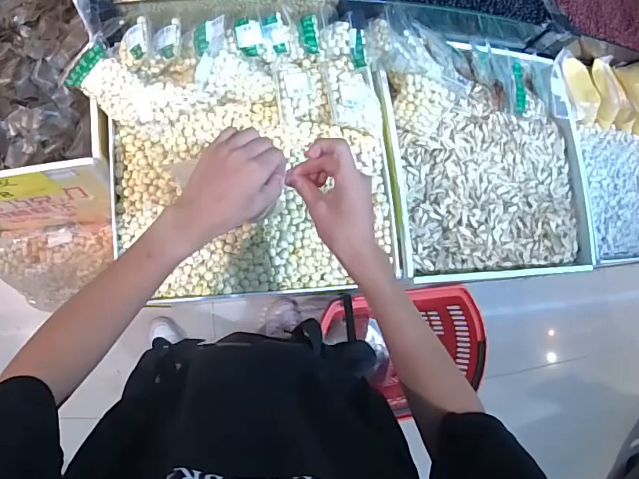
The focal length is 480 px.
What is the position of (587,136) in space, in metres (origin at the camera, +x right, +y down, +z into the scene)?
(0.605, -0.228, 0.932)

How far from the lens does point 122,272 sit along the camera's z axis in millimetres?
387

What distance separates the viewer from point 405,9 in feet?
2.376

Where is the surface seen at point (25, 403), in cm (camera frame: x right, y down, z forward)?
(-21.6, 12.4, 29.7)

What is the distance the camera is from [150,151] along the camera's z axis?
0.660 meters

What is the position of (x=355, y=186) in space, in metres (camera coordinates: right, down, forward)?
(0.036, -0.051, 0.468)

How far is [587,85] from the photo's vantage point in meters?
0.883

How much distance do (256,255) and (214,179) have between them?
245mm

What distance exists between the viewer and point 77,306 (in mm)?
363

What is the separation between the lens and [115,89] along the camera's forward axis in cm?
61.9

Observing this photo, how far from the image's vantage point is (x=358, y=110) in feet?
2.228

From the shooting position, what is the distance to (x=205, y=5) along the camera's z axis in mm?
635

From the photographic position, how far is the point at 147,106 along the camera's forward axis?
0.631m

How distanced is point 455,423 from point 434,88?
1.657 ft

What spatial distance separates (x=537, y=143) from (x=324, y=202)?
0.592 meters
